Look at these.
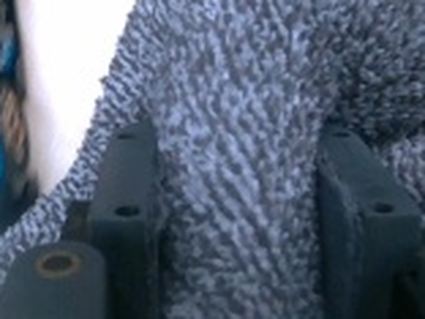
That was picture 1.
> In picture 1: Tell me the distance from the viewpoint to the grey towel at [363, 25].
86 mm
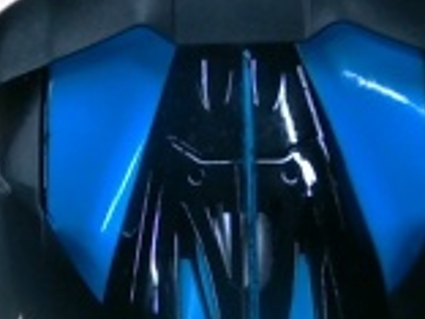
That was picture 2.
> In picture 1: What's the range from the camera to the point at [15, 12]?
152 mm
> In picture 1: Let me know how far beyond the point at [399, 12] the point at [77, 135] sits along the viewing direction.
62 mm
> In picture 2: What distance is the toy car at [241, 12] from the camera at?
70 mm
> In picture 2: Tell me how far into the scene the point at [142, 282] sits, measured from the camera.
76 mm
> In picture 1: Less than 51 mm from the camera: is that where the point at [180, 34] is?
No
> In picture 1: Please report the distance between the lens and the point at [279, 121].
84 mm
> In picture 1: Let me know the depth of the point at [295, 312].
78 mm
